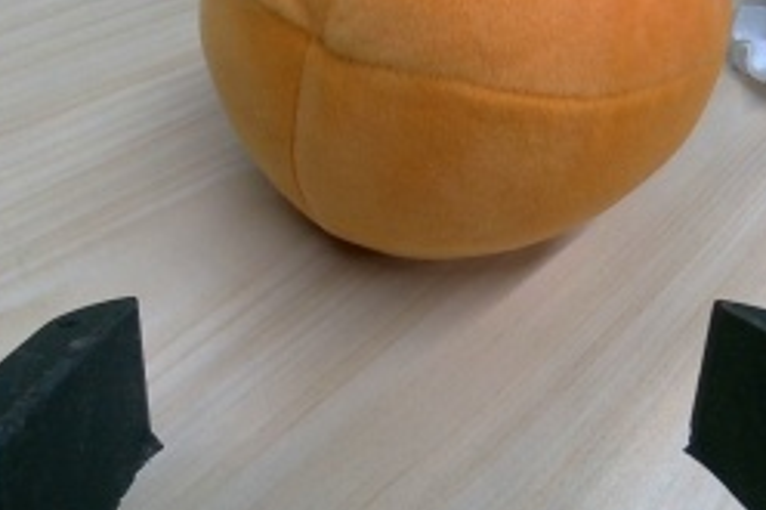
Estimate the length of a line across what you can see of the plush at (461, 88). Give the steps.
Real span ≈ 10.7 cm
Edge pixels: (217, 88), (711, 88)
Apparent span = 711 - 217 = 494 px
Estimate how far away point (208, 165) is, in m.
0.205
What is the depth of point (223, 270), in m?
0.180
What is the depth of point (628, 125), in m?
0.131
